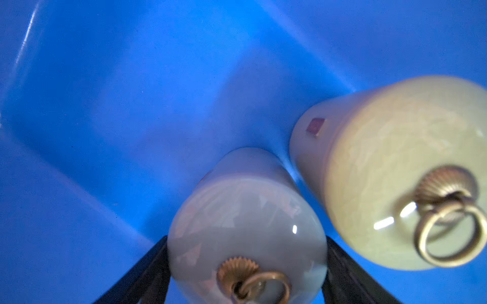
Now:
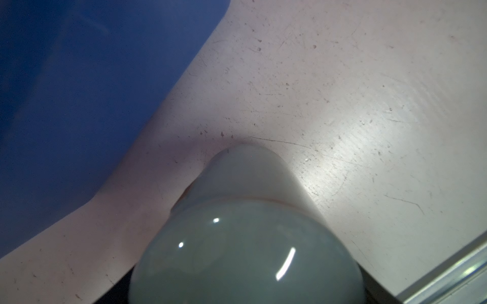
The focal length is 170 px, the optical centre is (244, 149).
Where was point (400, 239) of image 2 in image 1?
out of view
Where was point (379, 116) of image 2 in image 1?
out of view
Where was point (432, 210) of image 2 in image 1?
out of view
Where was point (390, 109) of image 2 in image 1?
out of view
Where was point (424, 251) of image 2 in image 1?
out of view
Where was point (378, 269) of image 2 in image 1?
out of view
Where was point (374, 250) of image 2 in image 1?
out of view
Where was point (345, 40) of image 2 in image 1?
out of view
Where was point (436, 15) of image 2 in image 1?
out of view
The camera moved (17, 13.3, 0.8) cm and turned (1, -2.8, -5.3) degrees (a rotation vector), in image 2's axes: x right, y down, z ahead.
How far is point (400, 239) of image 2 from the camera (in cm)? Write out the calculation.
Same point in image 1: out of view, so can't triangulate
Estimated depth: about 15.5 cm
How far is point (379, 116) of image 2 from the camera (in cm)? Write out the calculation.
Same point in image 1: out of view, so can't triangulate
Estimated depth: about 14.1 cm
